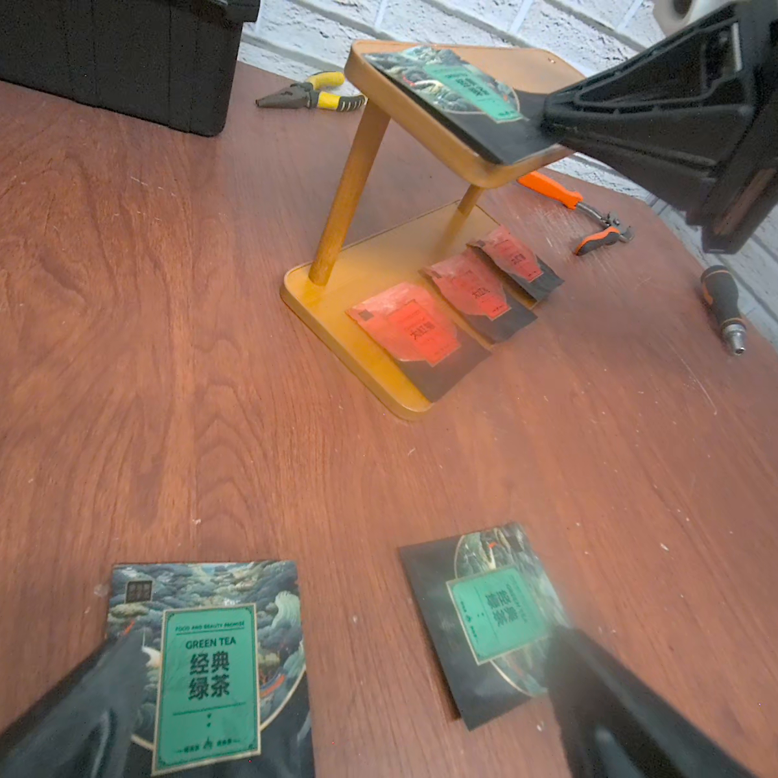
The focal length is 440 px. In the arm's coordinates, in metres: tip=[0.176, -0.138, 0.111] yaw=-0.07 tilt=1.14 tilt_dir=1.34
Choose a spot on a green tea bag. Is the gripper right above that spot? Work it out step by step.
Green tea bag: pixel (211, 673)
Where the gripper would land: (257, 694)
Offset right in the image ≈ -0.019 m
Offset up in the image ≈ 0.007 m
Image right, in the arm's axes = (cos(yaw), sin(yaw)) = (cos(-0.07), sin(-0.07)) = (0.998, -0.070)
Image up, in the arm's axes = (-sin(yaw), cos(yaw)) = (0.070, 0.998)
Move = offset right × image right + offset up × image up = -0.019 × (0.998, -0.070) + 0.007 × (0.070, 0.998) = (-0.018, 0.008) m
Goal = tip + move = (0.176, -0.138) + (-0.018, 0.008) = (0.158, -0.130) m
Length of the move = √((-0.018)² + 0.008²) = 0.01970 m
Lined up (within 0.02 m)? 0.01970 < 0.02, so yes
